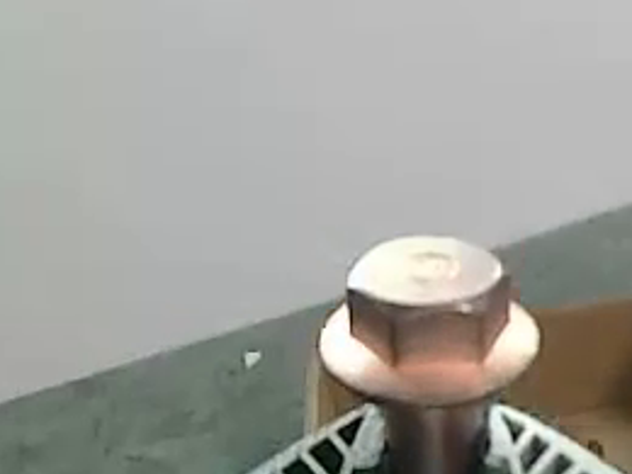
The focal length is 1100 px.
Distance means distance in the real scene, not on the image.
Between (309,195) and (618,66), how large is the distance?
163 millimetres

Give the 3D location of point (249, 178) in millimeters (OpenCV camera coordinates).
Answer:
(-30, -26, 506)

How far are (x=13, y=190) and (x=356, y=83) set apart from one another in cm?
15.4

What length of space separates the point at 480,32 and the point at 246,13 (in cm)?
10.7

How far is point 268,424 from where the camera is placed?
18.16 inches

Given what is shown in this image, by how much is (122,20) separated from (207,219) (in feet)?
0.32

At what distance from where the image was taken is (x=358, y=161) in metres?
0.52

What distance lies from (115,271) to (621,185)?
0.835 feet

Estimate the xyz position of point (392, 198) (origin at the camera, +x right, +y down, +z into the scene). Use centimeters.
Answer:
(3.7, -1.9, 52.7)

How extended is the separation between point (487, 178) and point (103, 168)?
180 millimetres

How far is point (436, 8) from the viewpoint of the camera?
1.617 feet

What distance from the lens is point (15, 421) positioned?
1.651 ft

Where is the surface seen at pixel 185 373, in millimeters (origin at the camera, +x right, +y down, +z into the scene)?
(-59, 62, 511)

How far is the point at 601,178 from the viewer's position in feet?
1.80

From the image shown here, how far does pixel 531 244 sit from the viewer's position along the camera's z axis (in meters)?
0.55

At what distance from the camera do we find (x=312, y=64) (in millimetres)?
491

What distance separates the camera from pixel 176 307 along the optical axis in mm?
525

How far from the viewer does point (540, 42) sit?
1.675 ft
